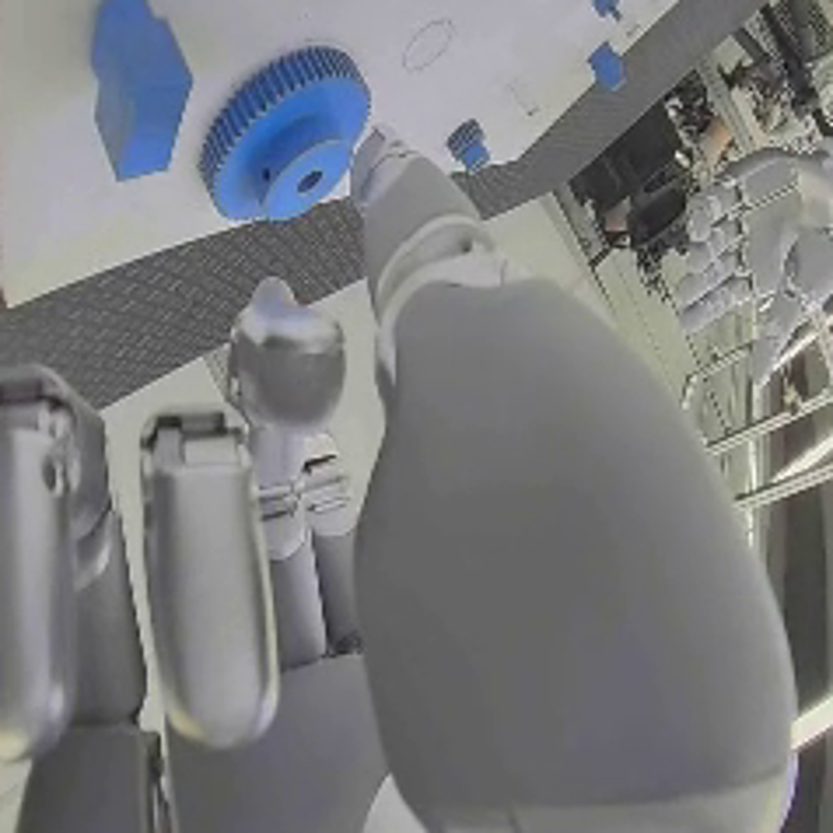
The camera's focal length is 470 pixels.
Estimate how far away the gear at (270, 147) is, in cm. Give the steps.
Actual span ≈ 5.7 cm
Edges: (206, 194), (363, 82)
Span in pixels = √((363 − 206)² + (194 − 82)²) = 193 px
Distance = focal length × actual span / span in pixels = 470 × 5.7 / 193 = 13.9 cm
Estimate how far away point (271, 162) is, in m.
0.14
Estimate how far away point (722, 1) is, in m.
0.36
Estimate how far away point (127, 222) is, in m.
0.14
